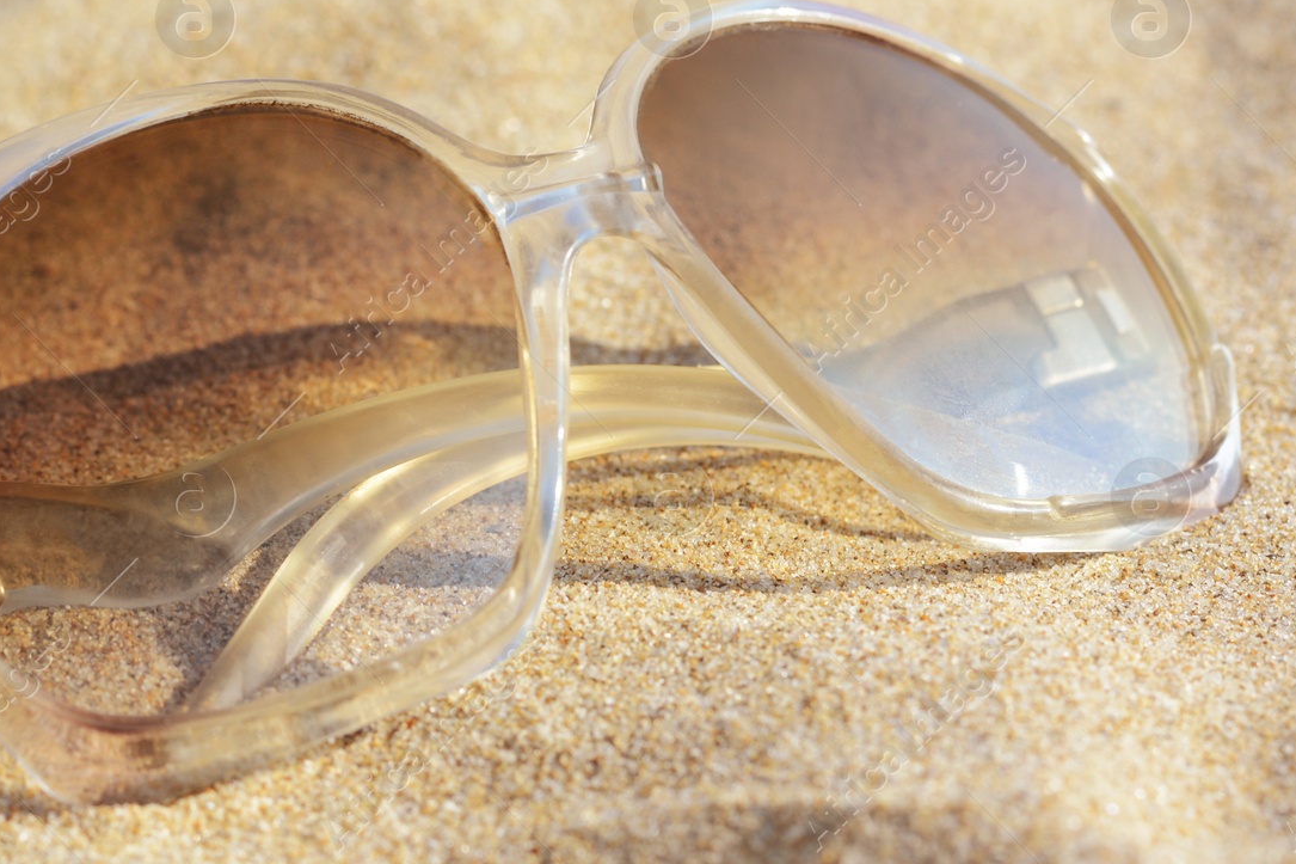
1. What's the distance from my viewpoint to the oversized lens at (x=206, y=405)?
0.187 m
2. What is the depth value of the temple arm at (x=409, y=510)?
0.170 m
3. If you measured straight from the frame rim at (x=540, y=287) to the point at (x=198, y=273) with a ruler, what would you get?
0.050 m
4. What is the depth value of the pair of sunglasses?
0.184 m
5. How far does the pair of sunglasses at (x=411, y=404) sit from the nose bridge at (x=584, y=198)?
0.028 m
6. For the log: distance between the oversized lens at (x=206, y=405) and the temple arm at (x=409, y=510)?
0.028 m
